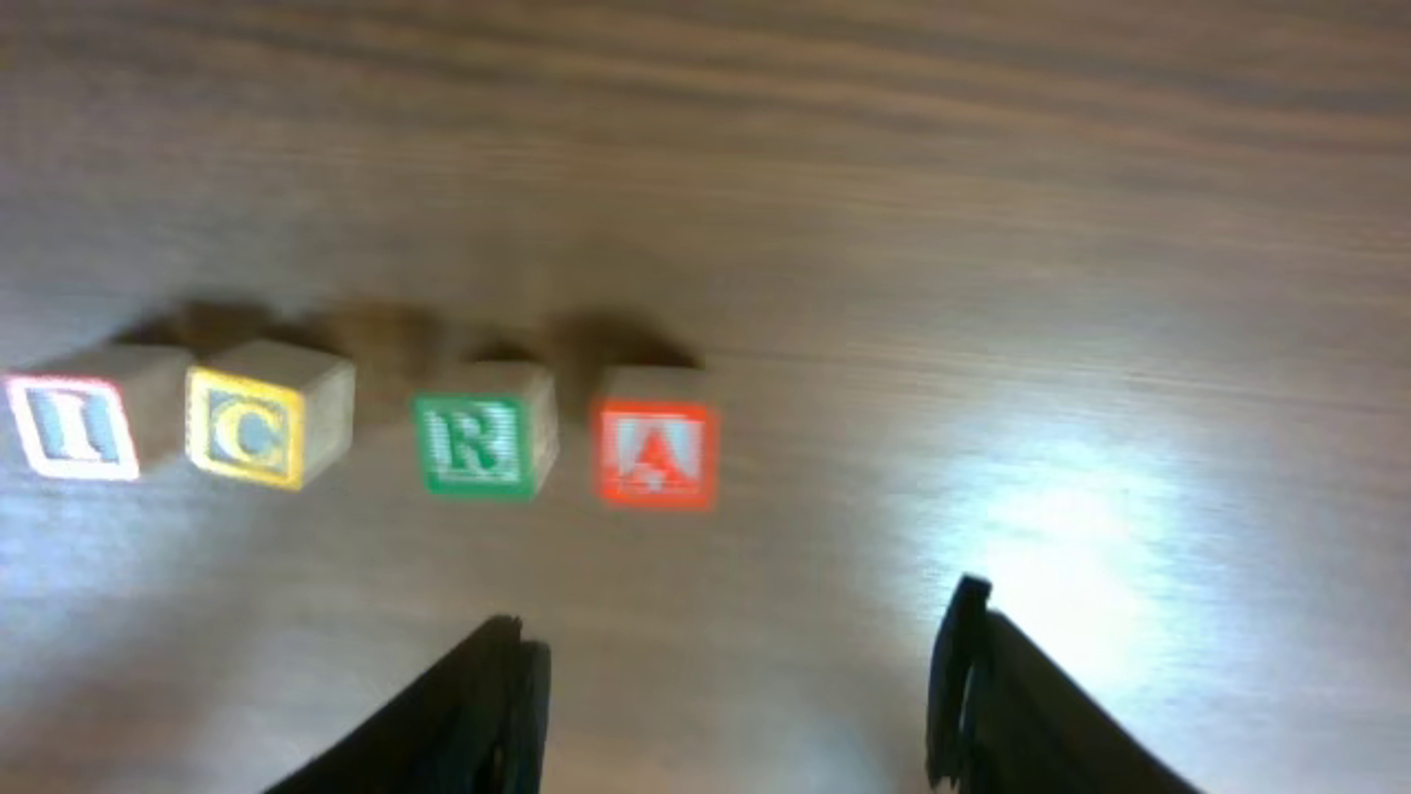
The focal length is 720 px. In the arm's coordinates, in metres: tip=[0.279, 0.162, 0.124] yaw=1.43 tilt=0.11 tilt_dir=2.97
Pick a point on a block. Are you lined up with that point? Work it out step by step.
Block: pixel (95, 400)
Spot straight below the gripper: (700, 406)
Error right in the image ≈ -0.165 m
Error up in the image ≈ 0.000 m
Image right, in the arm's axes = (cos(yaw), sin(yaw)) = (cos(1.43), sin(1.43)) = (0.140, 0.990)
Image up, in the arm's axes = (-sin(yaw), cos(yaw)) = (-0.990, 0.140)
Move = error right × image right + error up × image up = -0.165 × (0.140, 0.990) + 0.000 × (-0.990, 0.140) = (-0.023, -0.163) m
Target = tip + move = (0.279, 0.162) + (-0.023, -0.163) = (0.256, -0.001) m
Distance to move = √((-0.023)² + (-0.163)²) = 0.165 m
Lined up (within 0.02 m)? 0.165 ≥ 0.02, so no
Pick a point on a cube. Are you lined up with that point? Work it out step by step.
Cube: pixel (488, 417)
Spot straight below the gripper: (700, 406)
Error right in the image ≈ -0.056 m
Error up in the image ≈ -0.003 m
Image right, in the arm's axes = (cos(yaw), sin(yaw)) = (cos(1.43), sin(1.43)) = (0.140, 0.990)
Image up, in the arm's axes = (-sin(yaw), cos(yaw)) = (-0.990, 0.140)
Move = error right × image right + error up × image up = -0.056 × (0.140, 0.990) + (-0.003) × (-0.990, 0.140) = (-0.005, -0.056) m
Target = tip + move = (0.279, 0.162) + (-0.005, -0.056) = (0.274, 0.106) m
Distance to move = √((-0.005)² + (-0.056)²) = 0.056 m
Lined up (within 0.02 m)? 0.056 ≥ 0.02, so no
